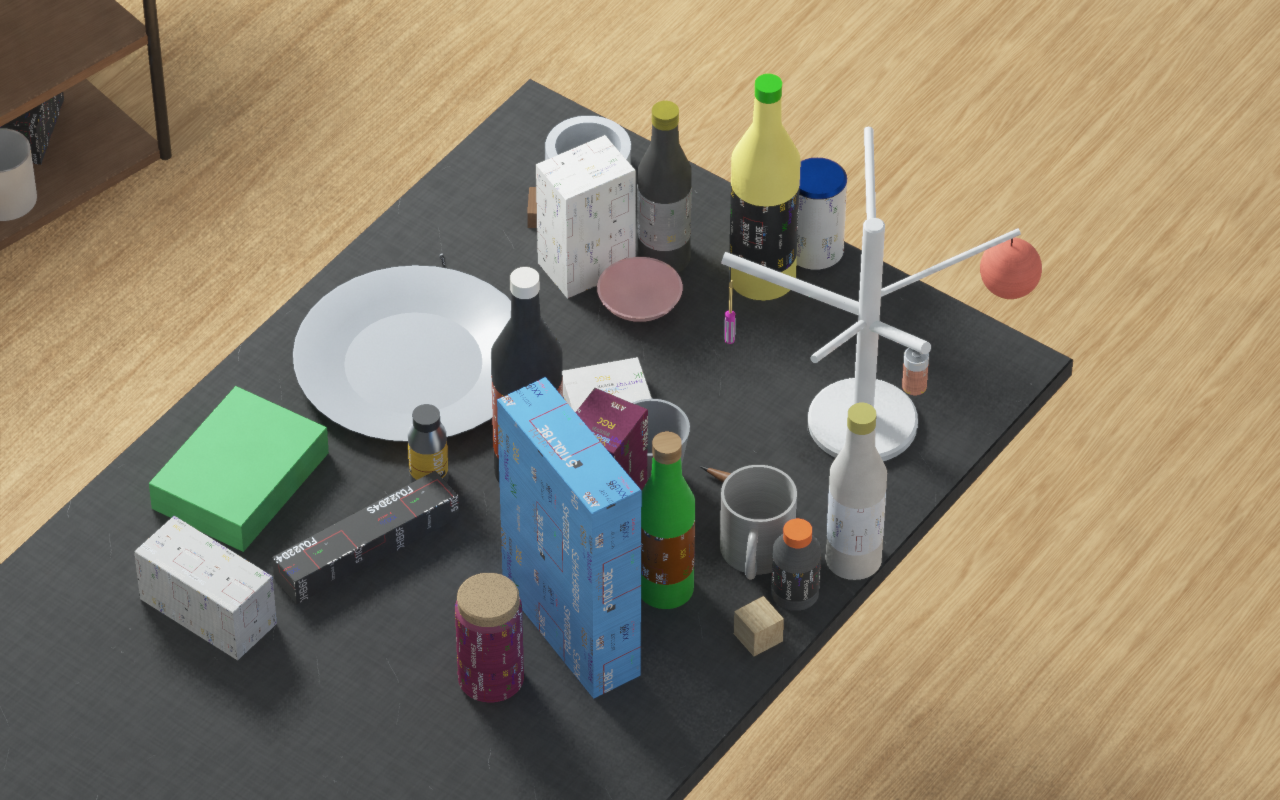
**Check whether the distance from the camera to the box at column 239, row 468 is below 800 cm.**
yes

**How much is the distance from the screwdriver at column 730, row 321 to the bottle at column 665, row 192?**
about 20 cm

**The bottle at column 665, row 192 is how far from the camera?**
about 501 cm

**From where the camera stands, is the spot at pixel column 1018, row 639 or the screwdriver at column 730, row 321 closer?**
the screwdriver at column 730, row 321

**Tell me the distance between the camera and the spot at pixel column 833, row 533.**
about 477 cm

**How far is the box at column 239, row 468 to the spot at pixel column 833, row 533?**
about 64 cm

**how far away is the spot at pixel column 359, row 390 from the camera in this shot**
about 499 cm

